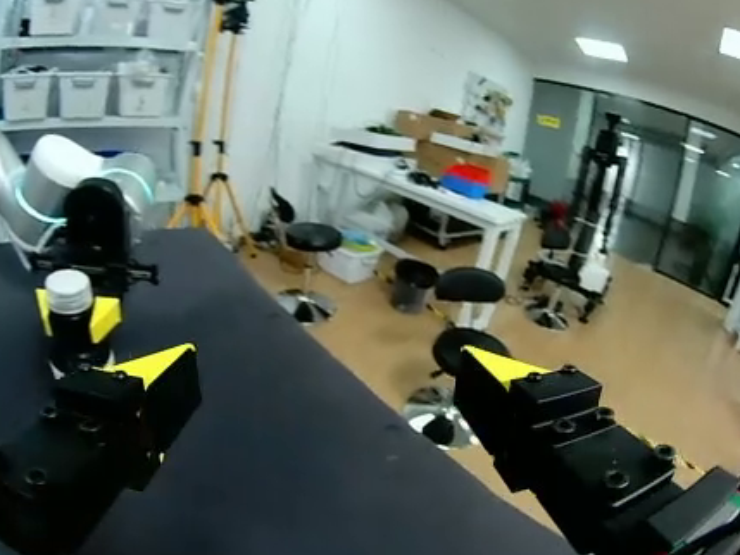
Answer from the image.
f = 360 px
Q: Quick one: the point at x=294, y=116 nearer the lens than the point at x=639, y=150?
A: yes
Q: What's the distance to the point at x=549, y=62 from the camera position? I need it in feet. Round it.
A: 13 ft
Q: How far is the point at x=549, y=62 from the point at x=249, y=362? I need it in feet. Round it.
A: 18 ft
